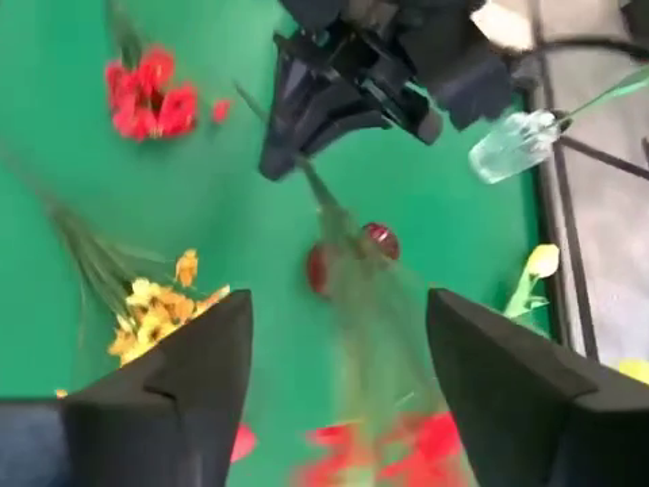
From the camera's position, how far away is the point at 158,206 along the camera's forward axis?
424mm

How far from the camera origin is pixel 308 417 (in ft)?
1.374

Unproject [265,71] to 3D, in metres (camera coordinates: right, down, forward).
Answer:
(-0.074, -0.214, 0.539)

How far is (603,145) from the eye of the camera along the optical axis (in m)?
2.524

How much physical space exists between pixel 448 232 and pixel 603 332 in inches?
73.32

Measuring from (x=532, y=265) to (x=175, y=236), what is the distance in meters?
0.458

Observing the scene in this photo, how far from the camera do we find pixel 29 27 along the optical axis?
427 millimetres

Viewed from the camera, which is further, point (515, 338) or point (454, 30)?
point (454, 30)

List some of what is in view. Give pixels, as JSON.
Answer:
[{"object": "red spray", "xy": [436, 438]}]

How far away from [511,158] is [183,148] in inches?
16.67

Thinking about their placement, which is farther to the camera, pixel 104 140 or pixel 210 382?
pixel 104 140

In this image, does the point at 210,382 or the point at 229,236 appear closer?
the point at 210,382

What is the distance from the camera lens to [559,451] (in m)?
0.064

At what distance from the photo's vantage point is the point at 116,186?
1.352 ft

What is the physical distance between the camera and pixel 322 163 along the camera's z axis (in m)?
0.529

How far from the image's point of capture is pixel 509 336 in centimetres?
8.3

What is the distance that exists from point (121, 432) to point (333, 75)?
8.54 inches

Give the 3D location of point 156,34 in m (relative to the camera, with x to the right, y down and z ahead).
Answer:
(-0.194, -0.241, 0.490)
